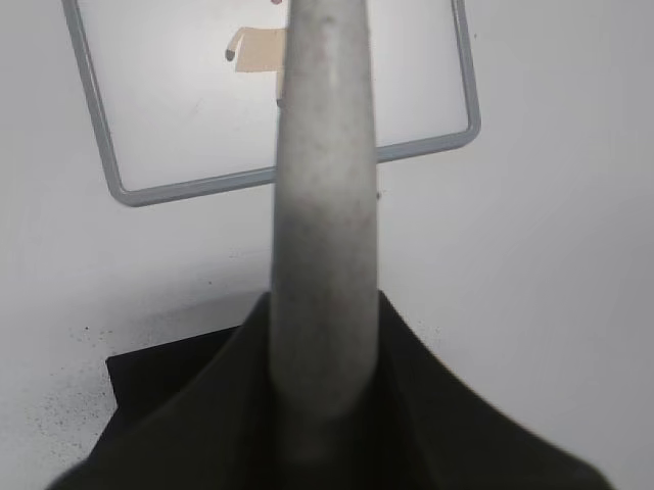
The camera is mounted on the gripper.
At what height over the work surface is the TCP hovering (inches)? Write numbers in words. seven inches
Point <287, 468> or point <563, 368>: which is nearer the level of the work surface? point <563, 368>
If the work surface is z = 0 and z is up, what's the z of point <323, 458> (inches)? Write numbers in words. nine inches
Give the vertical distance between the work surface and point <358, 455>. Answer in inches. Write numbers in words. nine inches
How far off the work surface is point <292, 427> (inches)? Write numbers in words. nine inches
